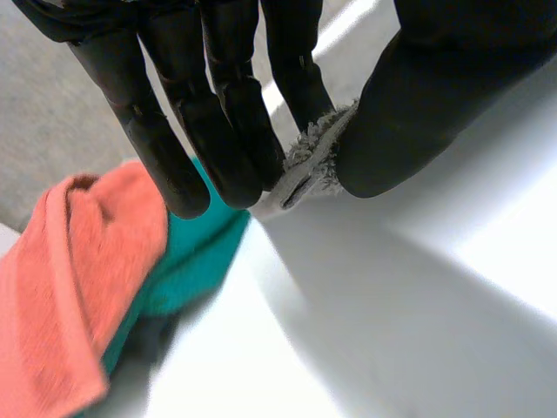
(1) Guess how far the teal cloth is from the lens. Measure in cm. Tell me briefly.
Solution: That's 28.2 cm.
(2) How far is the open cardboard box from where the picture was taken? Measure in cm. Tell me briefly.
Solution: There isn't an open cardboard box in this view.
